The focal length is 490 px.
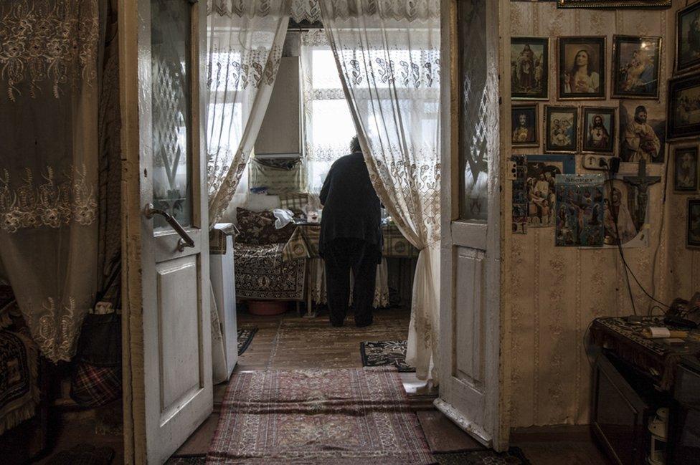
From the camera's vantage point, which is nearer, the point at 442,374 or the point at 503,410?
the point at 503,410

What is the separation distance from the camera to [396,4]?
3041 millimetres

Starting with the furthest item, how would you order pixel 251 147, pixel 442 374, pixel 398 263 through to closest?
1. pixel 398 263
2. pixel 251 147
3. pixel 442 374

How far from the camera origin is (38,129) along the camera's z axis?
7.14 feet

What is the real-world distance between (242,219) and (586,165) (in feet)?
12.6

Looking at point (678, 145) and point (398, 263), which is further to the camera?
point (398, 263)

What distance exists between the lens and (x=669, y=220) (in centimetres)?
235

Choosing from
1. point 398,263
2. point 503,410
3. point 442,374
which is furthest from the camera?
point 398,263

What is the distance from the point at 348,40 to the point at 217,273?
1666 millimetres

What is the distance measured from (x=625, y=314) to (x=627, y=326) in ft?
1.03

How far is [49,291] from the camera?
2.17m

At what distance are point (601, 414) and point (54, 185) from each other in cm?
264

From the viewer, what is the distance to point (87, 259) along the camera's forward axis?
2.15 m

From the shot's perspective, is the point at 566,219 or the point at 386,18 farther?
the point at 386,18

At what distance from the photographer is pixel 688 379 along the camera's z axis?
157 cm

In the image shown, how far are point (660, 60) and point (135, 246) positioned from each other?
98.0 inches

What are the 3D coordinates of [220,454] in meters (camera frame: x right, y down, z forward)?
(-0.58, 1.00, 2.21)

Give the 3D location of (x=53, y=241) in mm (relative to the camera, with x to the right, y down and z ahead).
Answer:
(-1337, 39, 2205)

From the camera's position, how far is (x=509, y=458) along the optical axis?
216 cm

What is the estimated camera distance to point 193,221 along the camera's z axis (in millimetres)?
2520

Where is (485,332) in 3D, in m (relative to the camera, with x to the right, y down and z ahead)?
(0.62, 0.46, 2.24)

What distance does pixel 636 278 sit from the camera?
7.79 feet

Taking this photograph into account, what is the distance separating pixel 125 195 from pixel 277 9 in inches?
72.5
